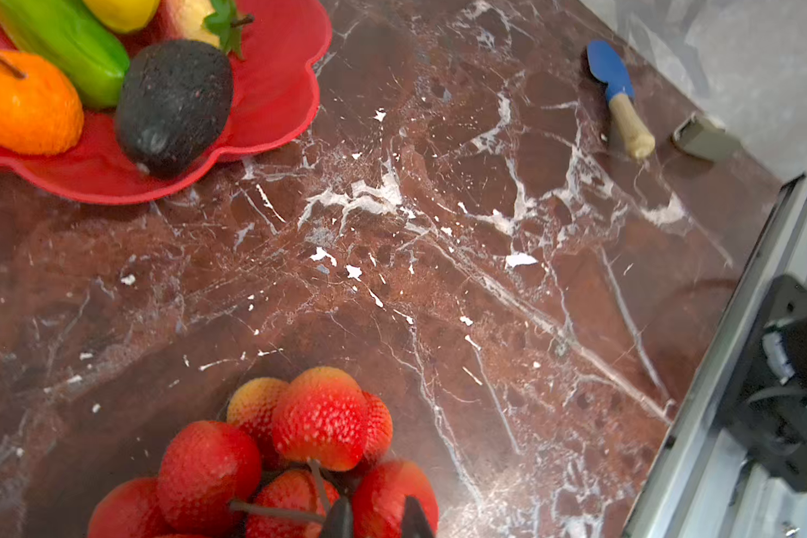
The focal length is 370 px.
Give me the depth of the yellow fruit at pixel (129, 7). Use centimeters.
20.1

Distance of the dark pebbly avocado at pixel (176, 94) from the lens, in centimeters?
19.8

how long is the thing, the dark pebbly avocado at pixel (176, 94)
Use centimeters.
8.0

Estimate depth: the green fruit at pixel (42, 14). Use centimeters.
19.9

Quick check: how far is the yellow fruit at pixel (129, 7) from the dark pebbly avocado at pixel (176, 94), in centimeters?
5.4

